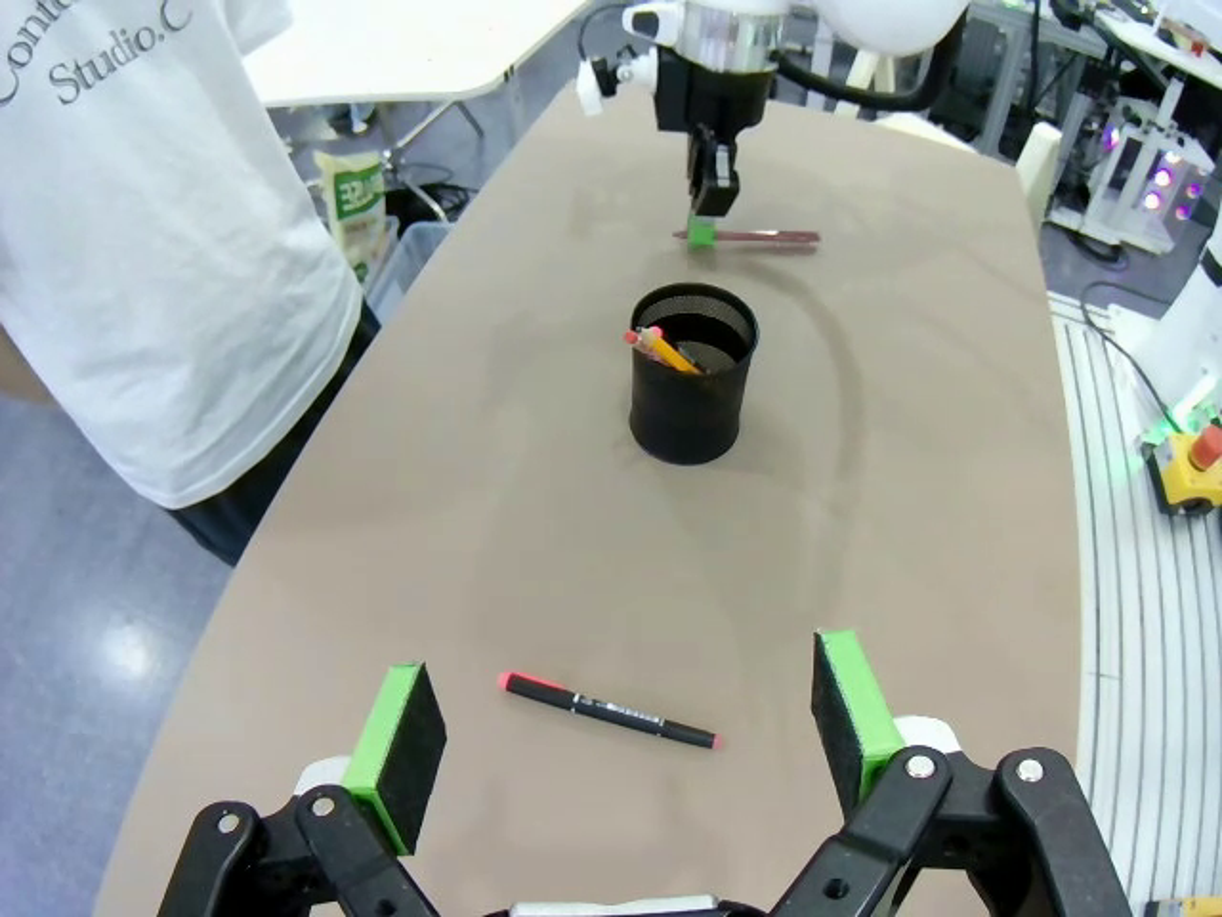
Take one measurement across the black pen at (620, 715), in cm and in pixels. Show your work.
Actual span ≈ 13.4 cm
Edges: (501, 679), (715, 745)
Span in pixels = √((715 − 501)² + (745 − 679)²) = 224 px
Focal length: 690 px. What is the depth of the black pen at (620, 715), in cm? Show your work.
Distance from the camera = focal length × actual span / span in pixels = 690 × 13.4 / 224 = 41.3 cm
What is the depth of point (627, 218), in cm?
65.3
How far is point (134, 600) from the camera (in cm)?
146.2
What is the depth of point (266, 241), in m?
0.543
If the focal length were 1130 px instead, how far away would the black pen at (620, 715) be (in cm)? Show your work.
Distance from the camera = focal length × actual span / span in pixels = 1130 × 13.4 / 224 = 67.6 cm
